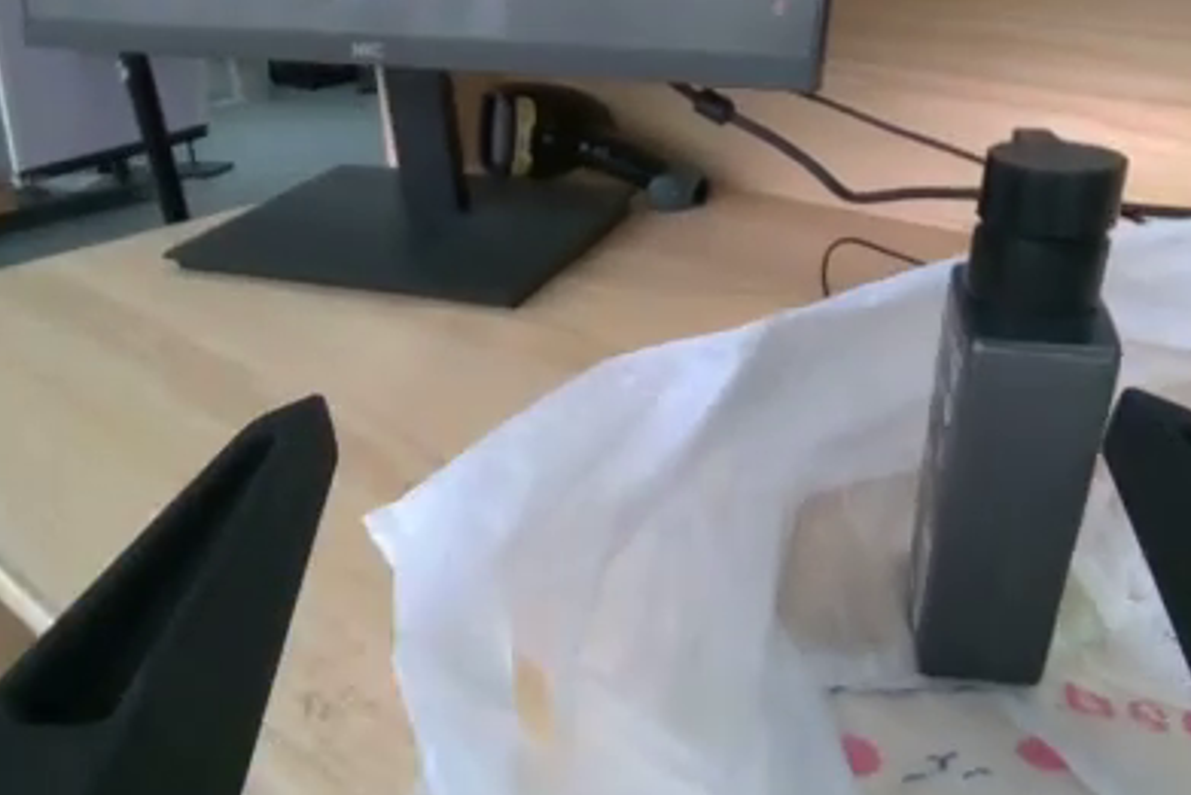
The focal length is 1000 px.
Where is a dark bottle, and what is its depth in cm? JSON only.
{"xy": [1028, 360], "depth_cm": 22.5}
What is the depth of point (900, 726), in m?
0.26
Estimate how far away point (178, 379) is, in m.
0.44
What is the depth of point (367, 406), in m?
0.42
